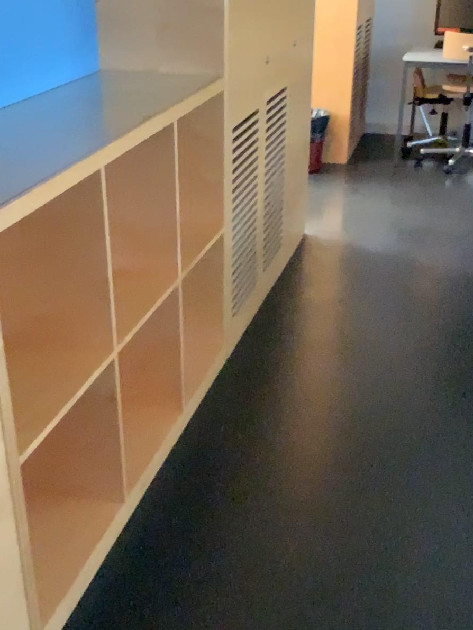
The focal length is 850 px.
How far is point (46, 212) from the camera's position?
6.83 feet

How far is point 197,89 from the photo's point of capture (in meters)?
2.97

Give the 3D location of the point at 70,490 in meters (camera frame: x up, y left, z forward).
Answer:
(-0.50, 0.48, 2.40)

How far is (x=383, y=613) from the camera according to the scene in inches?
82.2

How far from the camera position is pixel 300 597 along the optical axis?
7.02 feet

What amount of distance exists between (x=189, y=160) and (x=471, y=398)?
1337 millimetres

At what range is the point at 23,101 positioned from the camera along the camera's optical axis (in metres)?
2.50

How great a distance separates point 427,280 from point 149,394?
1.89 meters

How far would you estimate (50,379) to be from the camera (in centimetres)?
209

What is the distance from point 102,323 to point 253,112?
57.8 inches

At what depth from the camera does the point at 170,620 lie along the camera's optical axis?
2060mm

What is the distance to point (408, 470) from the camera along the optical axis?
2682mm

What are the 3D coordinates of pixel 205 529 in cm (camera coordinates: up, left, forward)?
(-61, 9, 239)

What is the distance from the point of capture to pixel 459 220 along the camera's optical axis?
16.5 feet

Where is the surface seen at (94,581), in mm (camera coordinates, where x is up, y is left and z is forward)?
(-698, 373, 2177)

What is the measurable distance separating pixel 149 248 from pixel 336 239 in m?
2.14

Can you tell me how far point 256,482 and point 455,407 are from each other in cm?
87
